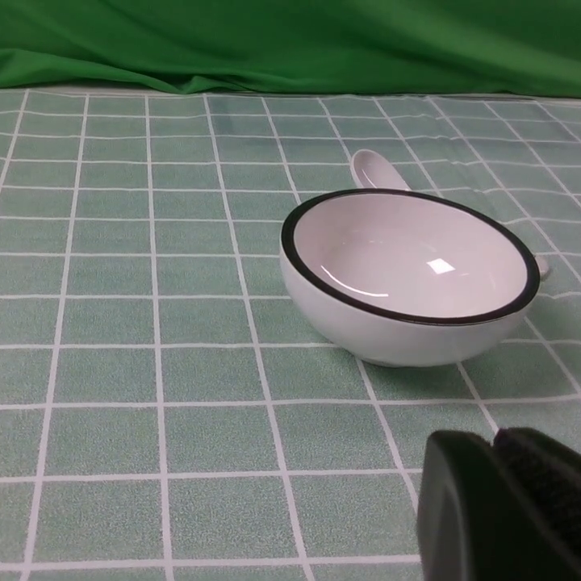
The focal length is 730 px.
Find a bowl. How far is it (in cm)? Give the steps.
Location: (411, 277)
Endpoints: (291, 212), (508, 335)
Apparent size = √((508 − 291)² + (335 − 212)²) = 249 px
Physical size ≈ 11.3 cm
Distance = focal length × physical size / apparent size = 730 × 11.3 / 249 = 33.1 cm
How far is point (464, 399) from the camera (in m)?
0.33
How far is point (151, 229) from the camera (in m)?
0.43
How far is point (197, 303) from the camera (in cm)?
37.8
